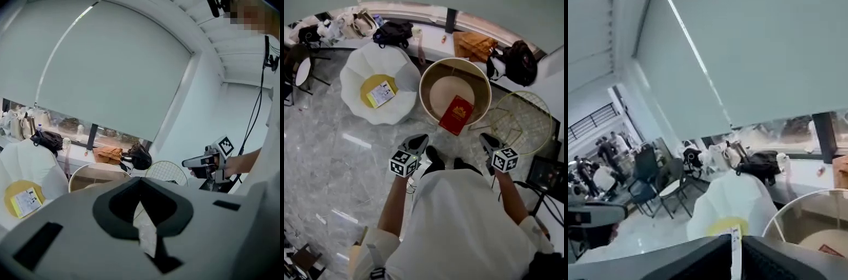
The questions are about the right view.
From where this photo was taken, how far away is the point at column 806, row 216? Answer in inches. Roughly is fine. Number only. 28
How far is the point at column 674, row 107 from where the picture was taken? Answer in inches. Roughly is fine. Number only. 96
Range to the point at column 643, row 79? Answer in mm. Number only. 2938
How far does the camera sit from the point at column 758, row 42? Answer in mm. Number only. 883
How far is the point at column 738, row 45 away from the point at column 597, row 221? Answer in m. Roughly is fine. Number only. 1.19
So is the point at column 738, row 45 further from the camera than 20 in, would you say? Yes
